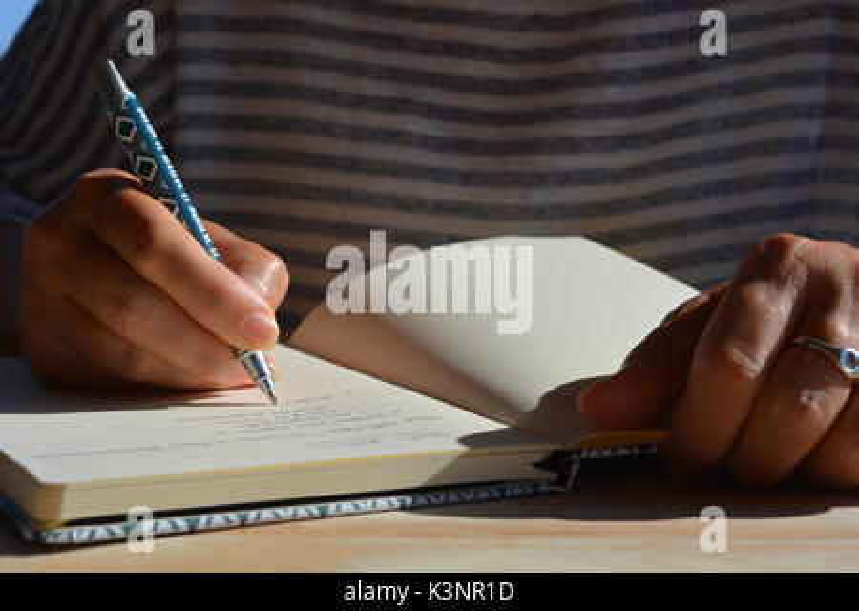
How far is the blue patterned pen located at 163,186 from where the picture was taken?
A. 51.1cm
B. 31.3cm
A.
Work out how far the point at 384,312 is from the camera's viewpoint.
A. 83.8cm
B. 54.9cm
B.
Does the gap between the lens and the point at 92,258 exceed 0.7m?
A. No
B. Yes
A.
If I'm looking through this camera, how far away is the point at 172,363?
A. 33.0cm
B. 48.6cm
B.
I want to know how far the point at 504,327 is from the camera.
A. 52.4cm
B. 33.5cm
A.
